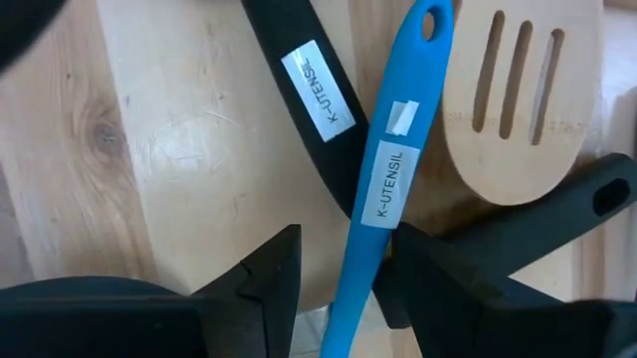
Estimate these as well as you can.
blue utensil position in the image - (387, 170)
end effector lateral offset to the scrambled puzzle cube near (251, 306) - no scrambled puzzle cube in this image
